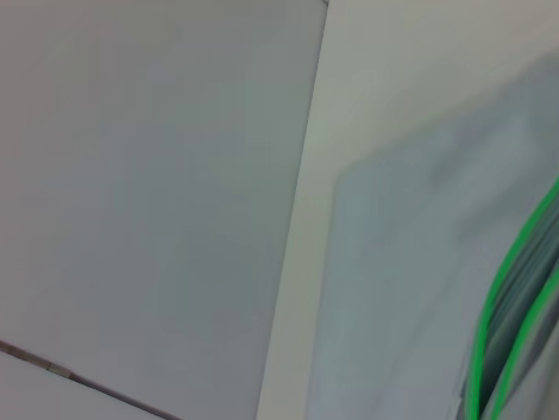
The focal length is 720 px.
line length point column 211, row 49 to the green document bag seen at column 394, row 287	10 in
line length point column 409, row 311 to point column 481, row 23	7 in
line length point column 17, row 167 to point column 144, row 145	3 in
